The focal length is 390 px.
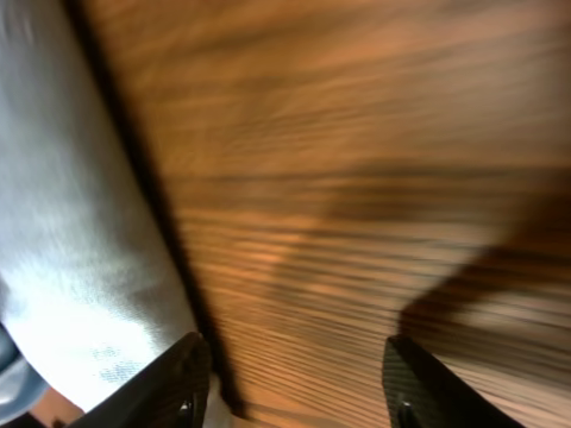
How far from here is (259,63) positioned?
88 millimetres

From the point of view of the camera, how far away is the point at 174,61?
0.102 metres

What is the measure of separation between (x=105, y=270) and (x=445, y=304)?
9.7 cm

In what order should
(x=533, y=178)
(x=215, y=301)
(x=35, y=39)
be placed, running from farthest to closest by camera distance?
1. (x=215, y=301)
2. (x=35, y=39)
3. (x=533, y=178)

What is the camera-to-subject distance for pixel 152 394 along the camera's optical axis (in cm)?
6.4

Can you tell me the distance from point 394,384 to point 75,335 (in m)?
0.104

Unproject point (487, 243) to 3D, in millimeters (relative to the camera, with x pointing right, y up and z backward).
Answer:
(40, -6, -76)

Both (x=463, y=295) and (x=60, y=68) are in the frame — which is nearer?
(x=463, y=295)

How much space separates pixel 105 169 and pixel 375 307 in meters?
0.086

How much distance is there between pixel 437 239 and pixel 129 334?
0.102 metres

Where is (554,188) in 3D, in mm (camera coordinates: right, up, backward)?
(47, 4, -65)

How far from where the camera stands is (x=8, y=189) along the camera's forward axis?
0.359 ft

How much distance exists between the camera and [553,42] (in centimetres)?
5.7

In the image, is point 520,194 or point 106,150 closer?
point 520,194

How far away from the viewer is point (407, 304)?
93 millimetres

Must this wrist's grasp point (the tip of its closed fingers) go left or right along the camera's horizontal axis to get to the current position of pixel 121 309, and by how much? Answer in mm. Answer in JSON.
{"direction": "left", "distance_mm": 54}

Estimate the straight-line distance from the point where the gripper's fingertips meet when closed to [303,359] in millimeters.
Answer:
34

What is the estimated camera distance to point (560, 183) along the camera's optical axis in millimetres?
64

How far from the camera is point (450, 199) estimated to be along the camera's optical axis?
7.6cm

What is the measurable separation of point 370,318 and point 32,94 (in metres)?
0.106

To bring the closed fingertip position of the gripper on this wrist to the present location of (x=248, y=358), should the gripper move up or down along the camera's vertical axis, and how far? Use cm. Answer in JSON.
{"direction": "down", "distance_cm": 2.0}

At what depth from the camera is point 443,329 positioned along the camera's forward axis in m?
0.091

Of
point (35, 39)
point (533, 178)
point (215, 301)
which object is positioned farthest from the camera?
point (215, 301)

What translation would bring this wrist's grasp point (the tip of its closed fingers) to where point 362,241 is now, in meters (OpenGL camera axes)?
(0.016, 0.028, 0.002)

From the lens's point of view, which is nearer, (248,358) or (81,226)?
(81,226)

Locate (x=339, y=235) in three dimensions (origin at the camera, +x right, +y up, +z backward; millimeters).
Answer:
(14, -5, -96)

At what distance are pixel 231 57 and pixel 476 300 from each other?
7.8 centimetres
